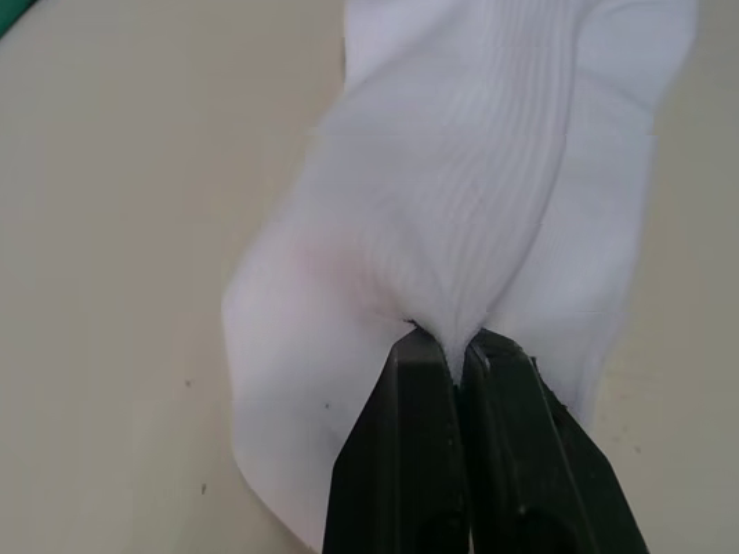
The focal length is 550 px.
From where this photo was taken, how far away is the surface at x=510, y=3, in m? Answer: 0.151
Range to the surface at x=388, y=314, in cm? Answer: 9.9
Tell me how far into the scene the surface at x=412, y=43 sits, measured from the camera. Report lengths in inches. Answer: 6.1
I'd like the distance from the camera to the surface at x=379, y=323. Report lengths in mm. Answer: 100
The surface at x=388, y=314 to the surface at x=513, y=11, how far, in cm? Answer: 10.1
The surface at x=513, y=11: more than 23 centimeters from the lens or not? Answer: No
